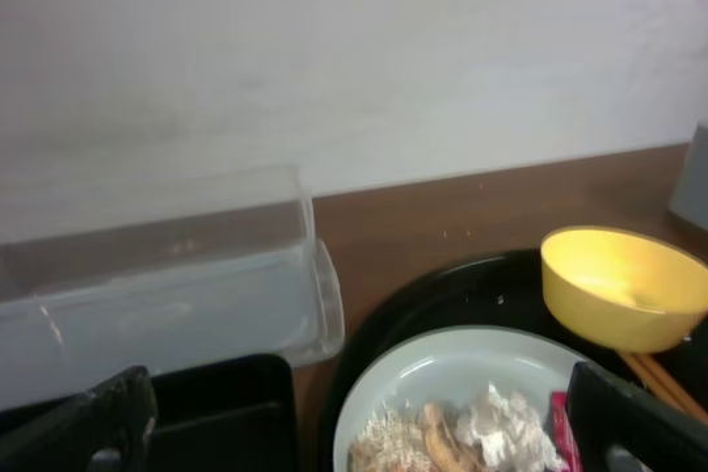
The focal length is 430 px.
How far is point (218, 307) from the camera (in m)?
0.404
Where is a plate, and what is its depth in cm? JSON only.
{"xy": [446, 362], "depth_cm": 31.9}
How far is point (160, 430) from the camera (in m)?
0.294
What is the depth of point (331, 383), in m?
0.295
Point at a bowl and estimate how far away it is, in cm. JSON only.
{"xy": [632, 293], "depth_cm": 35.5}
